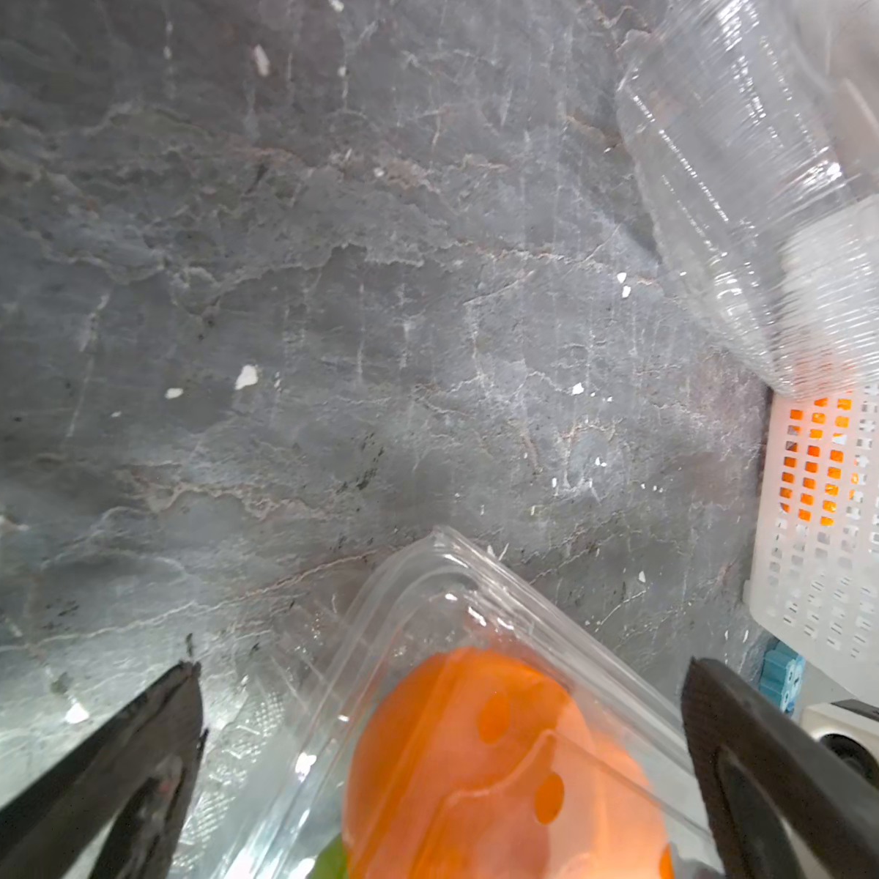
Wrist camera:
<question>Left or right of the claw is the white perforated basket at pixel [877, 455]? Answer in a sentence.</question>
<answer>In this image, the white perforated basket at pixel [877, 455] sits on the gripper's right.</answer>
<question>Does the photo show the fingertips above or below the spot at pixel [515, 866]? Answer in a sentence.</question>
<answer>In the photo, the fingertips are above the spot at pixel [515, 866].</answer>
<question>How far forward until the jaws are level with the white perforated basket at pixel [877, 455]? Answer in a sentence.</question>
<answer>Counting only the direction the gripper points, the white perforated basket at pixel [877, 455] is ahead of the jaw tips by 19.1 cm.</answer>
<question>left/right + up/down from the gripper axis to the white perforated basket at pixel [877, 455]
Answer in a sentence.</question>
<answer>To line the gripper up with the white perforated basket at pixel [877, 455] in its own frame, it should move 25.7 cm to the right and 6.2 cm down.</answer>
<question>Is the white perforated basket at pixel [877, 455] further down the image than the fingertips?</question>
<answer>No.</answer>
